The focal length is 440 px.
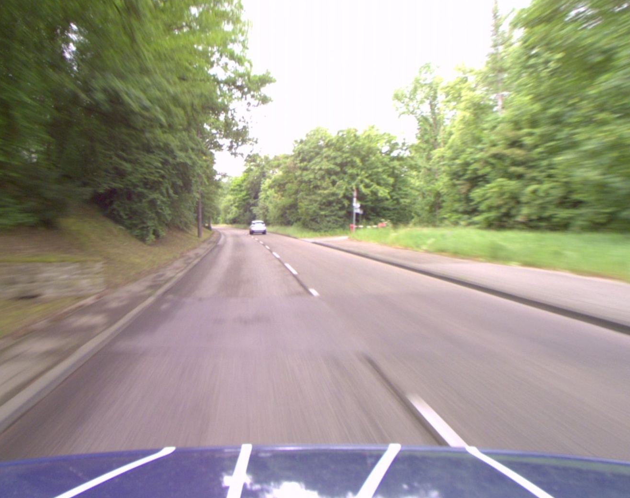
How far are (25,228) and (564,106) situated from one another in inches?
660

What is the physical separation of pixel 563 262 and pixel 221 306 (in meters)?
9.16

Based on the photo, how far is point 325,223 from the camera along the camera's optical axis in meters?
39.1

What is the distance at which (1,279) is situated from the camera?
682 cm

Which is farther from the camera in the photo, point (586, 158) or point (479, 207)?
point (479, 207)

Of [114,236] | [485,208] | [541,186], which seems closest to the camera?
[114,236]

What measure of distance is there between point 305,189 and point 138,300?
111 ft

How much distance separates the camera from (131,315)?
7410 mm

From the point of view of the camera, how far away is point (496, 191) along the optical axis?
26.2m

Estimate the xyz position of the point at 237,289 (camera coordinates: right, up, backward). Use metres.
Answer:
(-2.00, -1.01, -10.75)

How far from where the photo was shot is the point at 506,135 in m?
26.0

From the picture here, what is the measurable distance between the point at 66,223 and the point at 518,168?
2376 cm

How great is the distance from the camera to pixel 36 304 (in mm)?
7430

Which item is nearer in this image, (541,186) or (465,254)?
(465,254)

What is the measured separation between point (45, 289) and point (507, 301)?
8667mm

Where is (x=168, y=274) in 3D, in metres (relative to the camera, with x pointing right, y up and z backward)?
(-4.65, -0.77, -13.10)

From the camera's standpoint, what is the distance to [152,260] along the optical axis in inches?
599

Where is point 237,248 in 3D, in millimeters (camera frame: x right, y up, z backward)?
(-4878, 51, -26252)

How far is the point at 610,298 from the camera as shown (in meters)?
9.30

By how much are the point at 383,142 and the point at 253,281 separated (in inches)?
1265

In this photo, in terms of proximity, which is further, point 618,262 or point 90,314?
point 618,262

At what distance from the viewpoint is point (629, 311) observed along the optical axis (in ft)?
26.8

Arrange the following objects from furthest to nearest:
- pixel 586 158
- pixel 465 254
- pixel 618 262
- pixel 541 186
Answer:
pixel 541 186, pixel 465 254, pixel 586 158, pixel 618 262
